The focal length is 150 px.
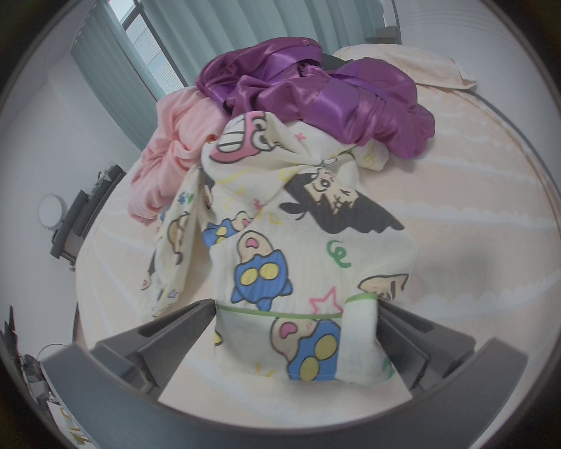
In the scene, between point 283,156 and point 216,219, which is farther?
point 216,219

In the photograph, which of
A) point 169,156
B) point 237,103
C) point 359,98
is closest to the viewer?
point 359,98

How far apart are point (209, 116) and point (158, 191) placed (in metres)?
0.11

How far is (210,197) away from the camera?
0.425 feet

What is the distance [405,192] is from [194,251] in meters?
0.20

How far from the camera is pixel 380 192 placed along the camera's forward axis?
114 millimetres

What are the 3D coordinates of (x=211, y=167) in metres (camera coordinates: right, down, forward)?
(-0.045, -0.038, 0.092)

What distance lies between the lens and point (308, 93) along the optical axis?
9.3 centimetres

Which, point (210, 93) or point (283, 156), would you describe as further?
point (210, 93)

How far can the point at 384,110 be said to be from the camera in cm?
8.6

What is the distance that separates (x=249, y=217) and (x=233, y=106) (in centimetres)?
10.6

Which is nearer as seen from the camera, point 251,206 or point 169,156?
point 251,206

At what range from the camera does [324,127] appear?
0.10m

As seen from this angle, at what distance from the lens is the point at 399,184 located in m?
0.11

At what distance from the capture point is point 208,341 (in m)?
0.09

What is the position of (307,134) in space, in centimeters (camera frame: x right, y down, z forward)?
(2.0, -6.4, 9.7)

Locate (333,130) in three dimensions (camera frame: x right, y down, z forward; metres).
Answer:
(0.040, -0.070, 0.097)

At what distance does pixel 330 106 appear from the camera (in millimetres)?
88

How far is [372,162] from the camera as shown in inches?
4.72

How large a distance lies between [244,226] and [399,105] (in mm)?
161

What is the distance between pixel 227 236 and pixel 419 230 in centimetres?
14.6

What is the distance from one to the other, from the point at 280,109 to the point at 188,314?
0.495 feet

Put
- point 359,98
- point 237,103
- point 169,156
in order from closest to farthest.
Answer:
point 359,98 < point 237,103 < point 169,156
